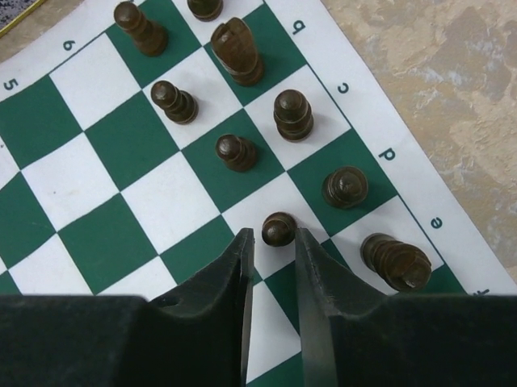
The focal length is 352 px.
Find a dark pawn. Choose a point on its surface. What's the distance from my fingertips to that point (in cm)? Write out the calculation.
Where the fingertips would meet: at (273, 235), depth ≈ 15.0 cm
Dark pawn: at (279, 229), depth ≈ 15.3 cm
Ahead = object depth − fingertip depth = 15.3 − 15.0 = 0.3 cm
Right of the fingertips ≈ 0.2 cm
Down from the fingertips ≈ -0.2 cm
Distance = √(ahead² + right² + down²) = √(0.3² + 0.2² + (-0.2)²) = 0.4 cm
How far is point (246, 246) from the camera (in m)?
0.123
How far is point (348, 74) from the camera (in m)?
0.162
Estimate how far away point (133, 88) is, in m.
0.173
